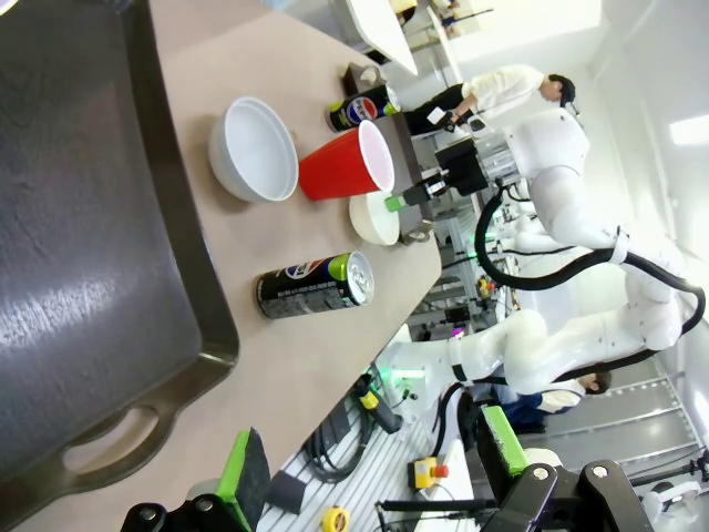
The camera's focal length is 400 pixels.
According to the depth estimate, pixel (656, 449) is 3243 millimeters from the camera.
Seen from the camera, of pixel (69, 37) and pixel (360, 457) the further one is pixel (360, 457).
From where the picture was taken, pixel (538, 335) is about 899 millimeters away.
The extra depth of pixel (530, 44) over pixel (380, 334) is 2412 millimeters.
